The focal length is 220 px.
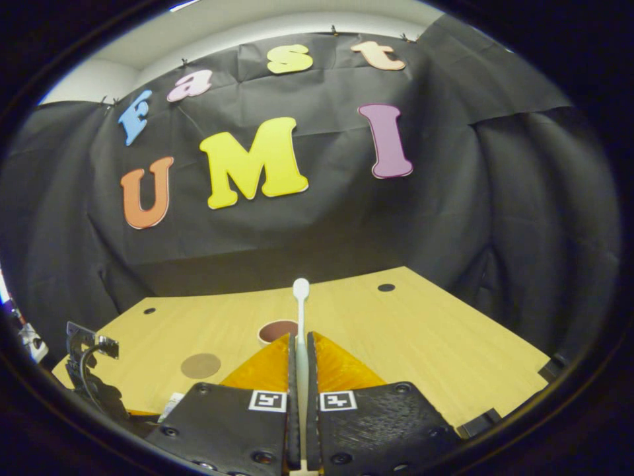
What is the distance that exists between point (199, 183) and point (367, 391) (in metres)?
0.803

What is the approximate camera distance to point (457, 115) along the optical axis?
1.793 feet

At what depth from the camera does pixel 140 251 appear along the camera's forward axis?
0.666 meters

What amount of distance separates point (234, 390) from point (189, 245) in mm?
751

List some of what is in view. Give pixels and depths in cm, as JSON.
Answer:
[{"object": "coaster", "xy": [201, 365], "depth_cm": 31.0}, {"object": "white toothbrush", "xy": [300, 289], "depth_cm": 19.6}, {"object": "desktop", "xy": [441, 344], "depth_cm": 30.3}]

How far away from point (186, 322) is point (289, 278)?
1.314 ft

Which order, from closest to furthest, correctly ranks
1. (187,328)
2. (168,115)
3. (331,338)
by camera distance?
(331,338) < (187,328) < (168,115)

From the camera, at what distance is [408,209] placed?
0.686 m

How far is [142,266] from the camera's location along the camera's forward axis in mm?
675

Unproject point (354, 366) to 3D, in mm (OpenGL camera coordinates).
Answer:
(21, -78, -93)

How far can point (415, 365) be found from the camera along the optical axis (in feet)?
0.889

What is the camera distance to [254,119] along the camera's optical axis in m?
0.626

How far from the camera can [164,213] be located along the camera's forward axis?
0.659m

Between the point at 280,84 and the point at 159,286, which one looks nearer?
the point at 280,84

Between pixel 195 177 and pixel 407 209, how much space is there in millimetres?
772

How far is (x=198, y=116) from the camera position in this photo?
615 mm

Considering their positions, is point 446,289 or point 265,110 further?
point 446,289

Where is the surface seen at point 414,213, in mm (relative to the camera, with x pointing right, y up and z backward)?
(346, 98, -691)
